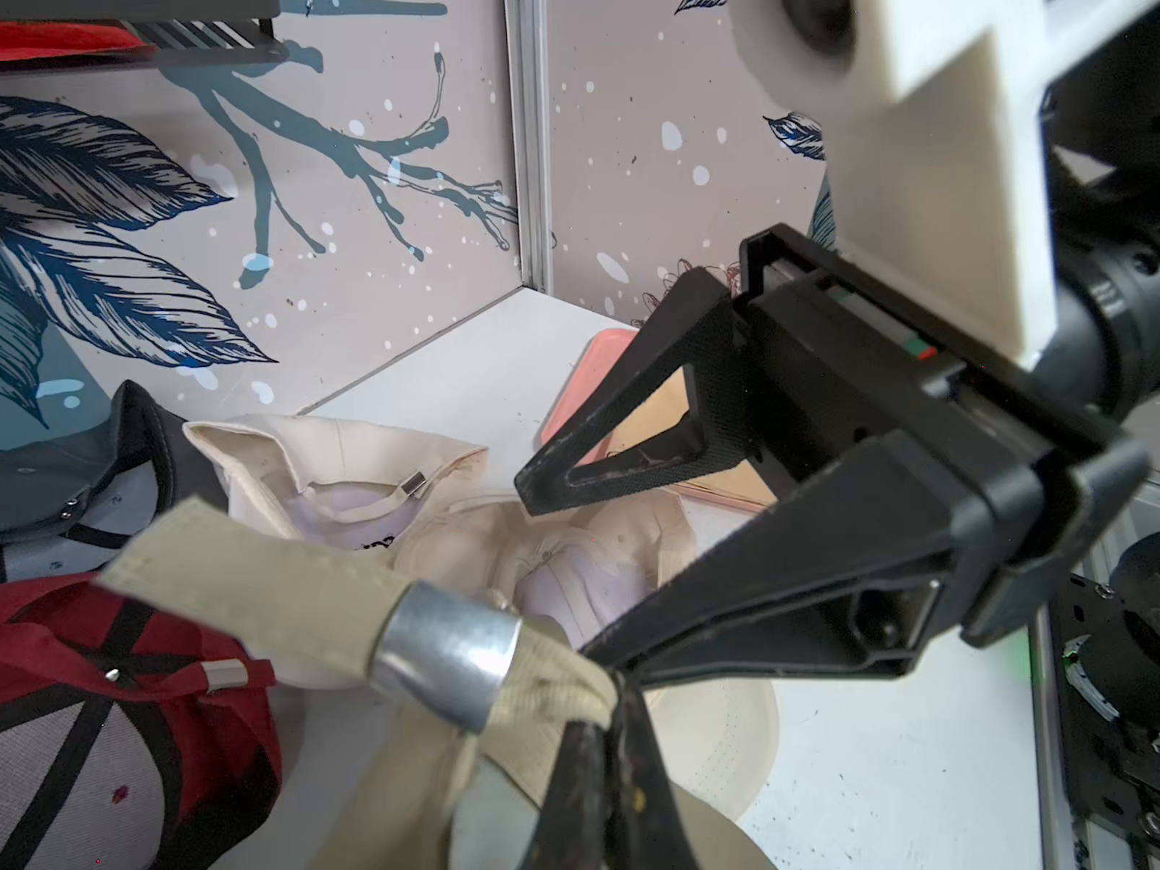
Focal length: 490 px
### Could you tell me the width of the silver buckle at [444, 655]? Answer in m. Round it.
approximately 0.02m

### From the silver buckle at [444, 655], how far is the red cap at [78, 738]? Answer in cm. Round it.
approximately 39cm

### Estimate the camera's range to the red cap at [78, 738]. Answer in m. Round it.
approximately 0.30m

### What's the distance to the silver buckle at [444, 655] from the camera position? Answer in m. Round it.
approximately 0.08m

